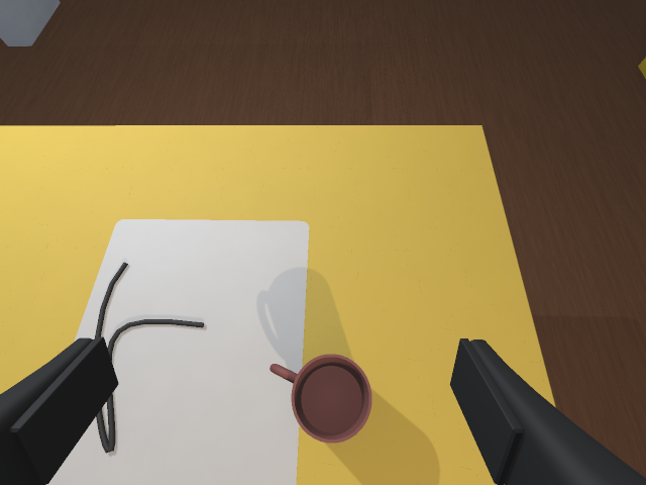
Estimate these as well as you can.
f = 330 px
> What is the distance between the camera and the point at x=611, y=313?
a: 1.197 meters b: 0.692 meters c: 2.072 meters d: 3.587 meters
a
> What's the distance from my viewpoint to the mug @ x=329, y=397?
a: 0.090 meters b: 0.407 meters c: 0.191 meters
b
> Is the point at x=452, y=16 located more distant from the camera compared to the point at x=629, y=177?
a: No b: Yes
b
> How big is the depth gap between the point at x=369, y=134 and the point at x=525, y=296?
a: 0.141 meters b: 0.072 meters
a
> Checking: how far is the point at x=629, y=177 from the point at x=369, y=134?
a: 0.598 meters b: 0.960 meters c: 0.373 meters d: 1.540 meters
d
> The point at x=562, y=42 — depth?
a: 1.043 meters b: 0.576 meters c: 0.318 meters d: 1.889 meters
d
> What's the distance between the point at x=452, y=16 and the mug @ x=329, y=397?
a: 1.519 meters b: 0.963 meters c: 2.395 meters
c
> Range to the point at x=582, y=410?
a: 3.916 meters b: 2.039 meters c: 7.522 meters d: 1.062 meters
d
